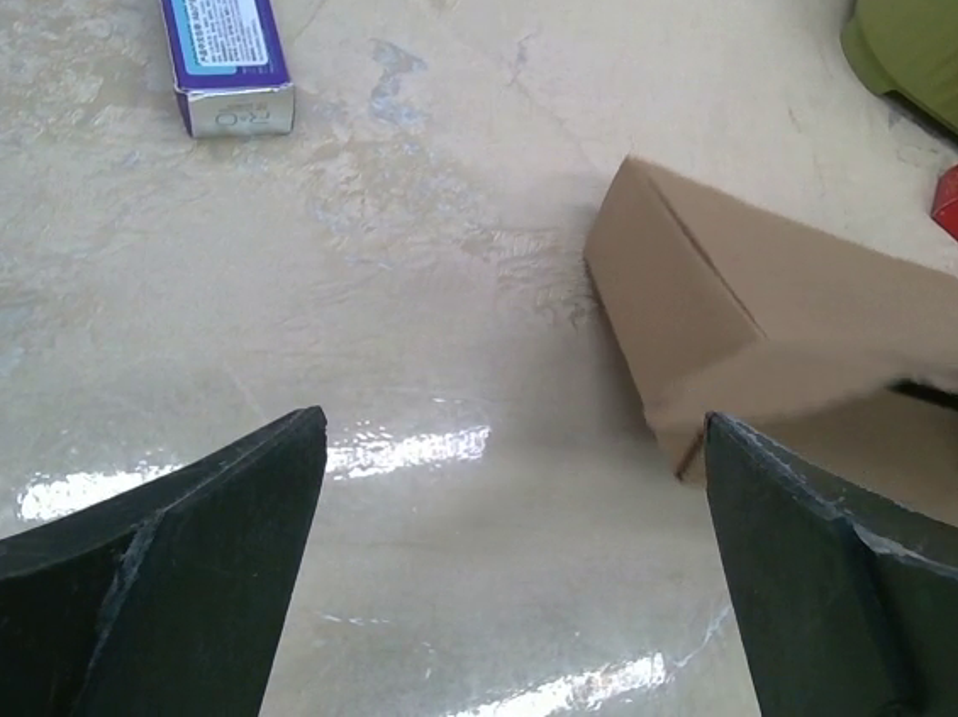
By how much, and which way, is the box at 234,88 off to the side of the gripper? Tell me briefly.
Estimate: 13.3 centimeters left.
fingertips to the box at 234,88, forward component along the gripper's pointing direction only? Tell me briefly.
Still 19.6 centimeters.
